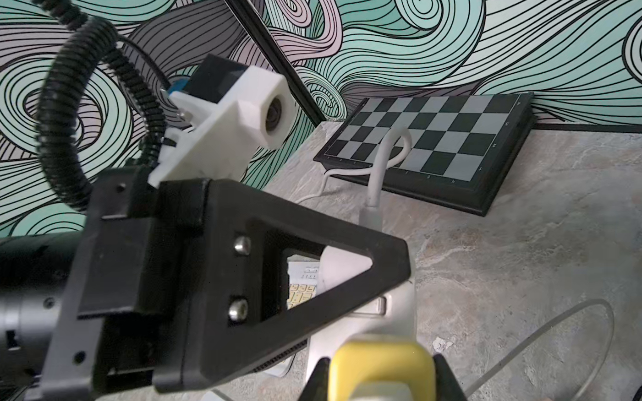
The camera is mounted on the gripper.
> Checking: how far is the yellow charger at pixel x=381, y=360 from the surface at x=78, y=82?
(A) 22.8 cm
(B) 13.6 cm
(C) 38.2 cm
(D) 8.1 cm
B
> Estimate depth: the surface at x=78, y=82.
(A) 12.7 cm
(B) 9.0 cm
A
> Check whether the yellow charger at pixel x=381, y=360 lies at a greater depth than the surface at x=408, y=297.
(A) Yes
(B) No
B
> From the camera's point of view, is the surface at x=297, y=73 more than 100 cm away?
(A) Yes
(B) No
B
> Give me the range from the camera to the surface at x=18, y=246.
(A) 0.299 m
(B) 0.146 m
B
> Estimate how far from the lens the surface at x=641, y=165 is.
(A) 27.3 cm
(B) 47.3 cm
A
